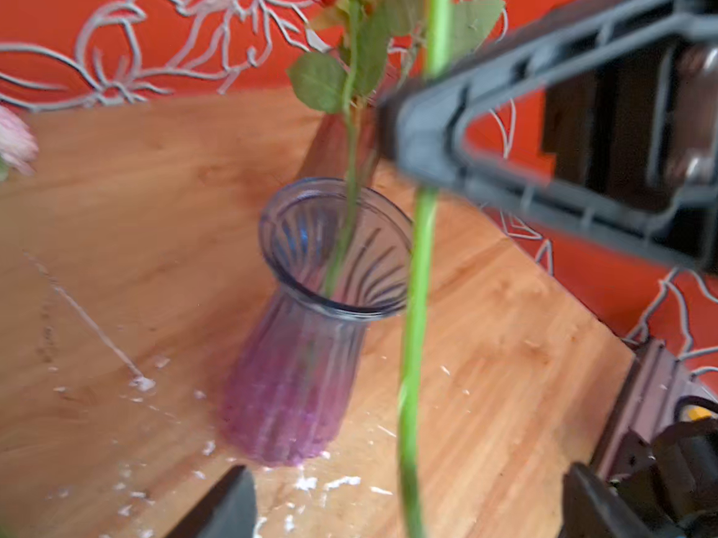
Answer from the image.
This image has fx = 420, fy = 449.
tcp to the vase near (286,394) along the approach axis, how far About 15.3cm.
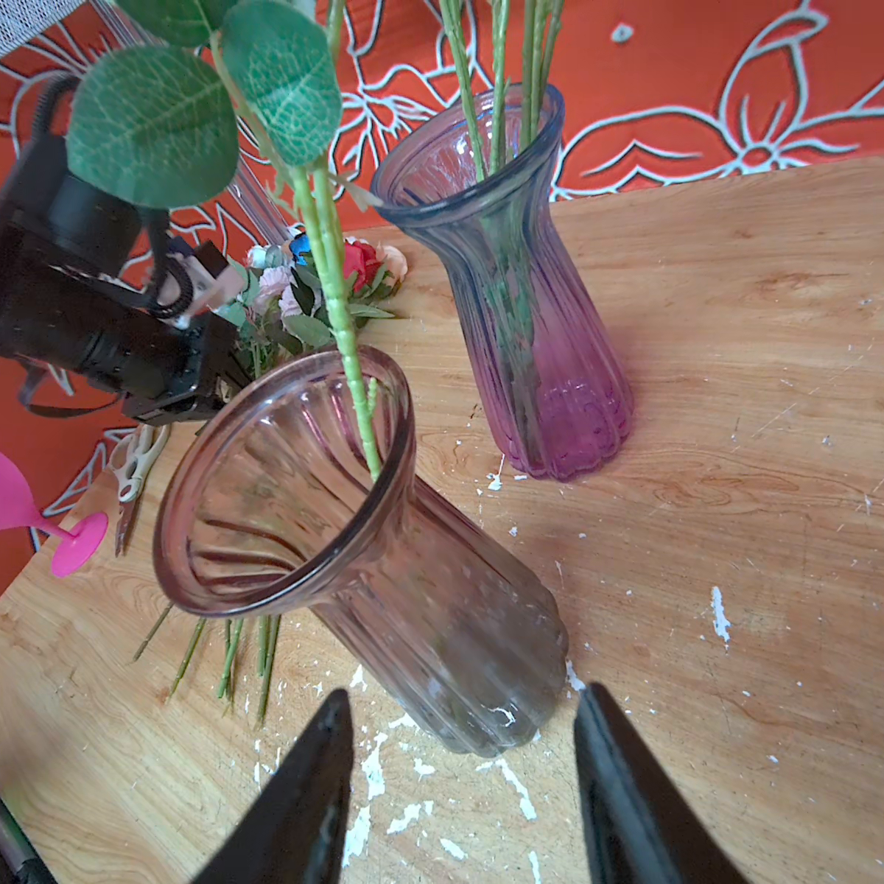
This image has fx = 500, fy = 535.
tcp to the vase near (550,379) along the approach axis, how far About 22.9cm.
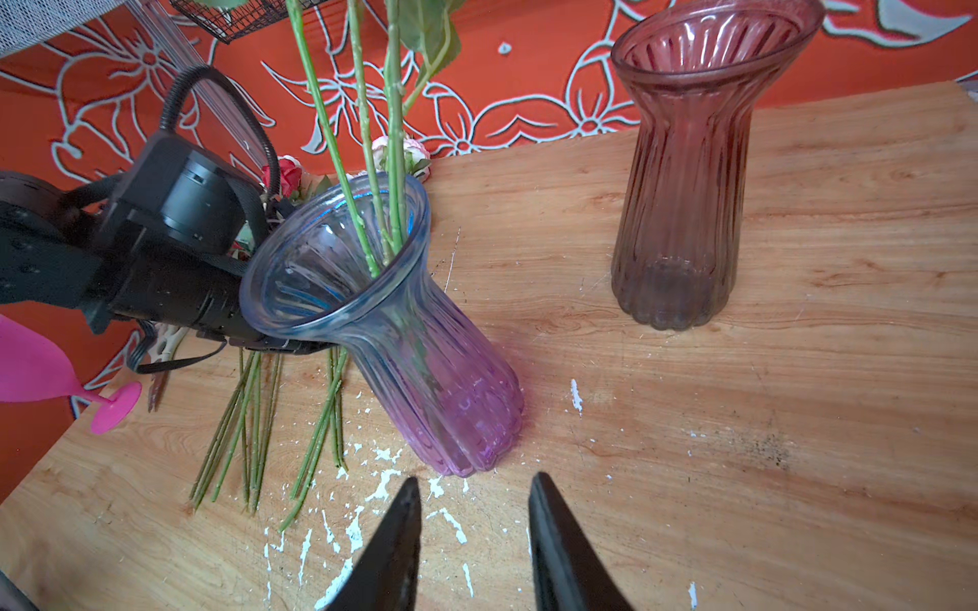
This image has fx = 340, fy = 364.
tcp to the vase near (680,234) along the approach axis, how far About 18.3cm.
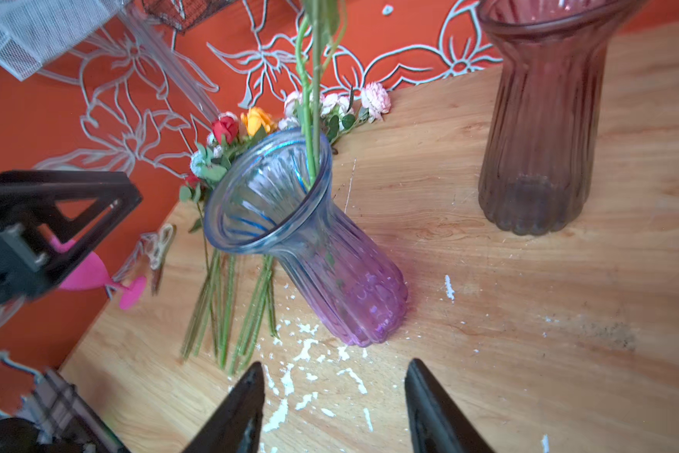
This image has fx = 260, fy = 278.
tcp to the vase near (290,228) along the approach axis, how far About 6.7cm.
